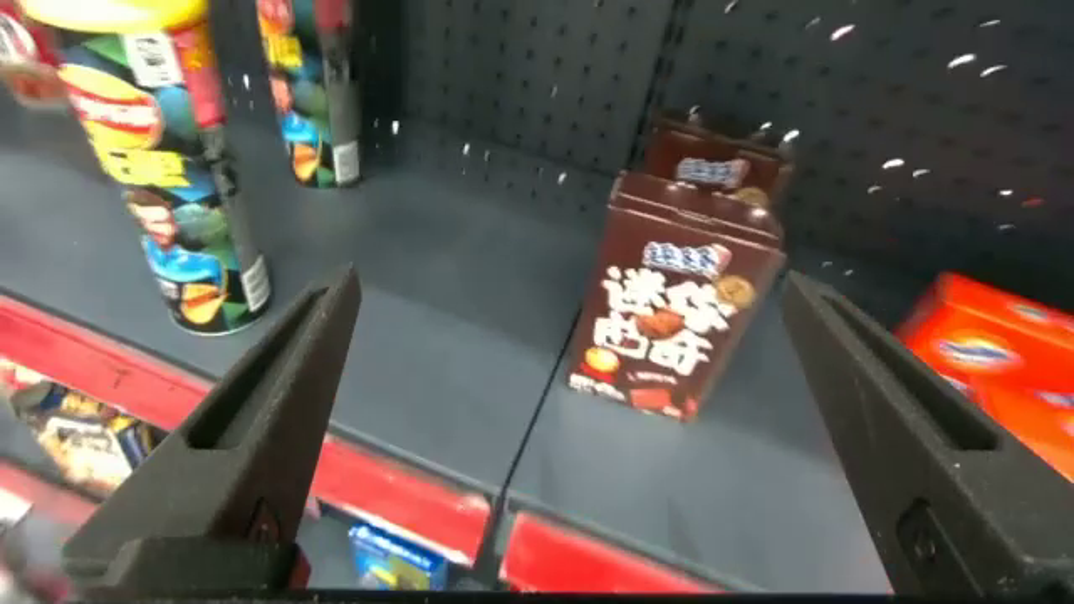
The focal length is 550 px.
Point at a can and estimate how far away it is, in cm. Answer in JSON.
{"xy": [304, 26], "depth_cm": 36.9}
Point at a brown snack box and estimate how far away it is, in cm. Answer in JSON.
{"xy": [692, 245], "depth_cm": 26.6}
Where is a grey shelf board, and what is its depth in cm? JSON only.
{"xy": [472, 265], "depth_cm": 43.6}
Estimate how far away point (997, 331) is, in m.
0.326
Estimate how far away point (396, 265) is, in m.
0.425
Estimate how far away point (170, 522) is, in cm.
6.2
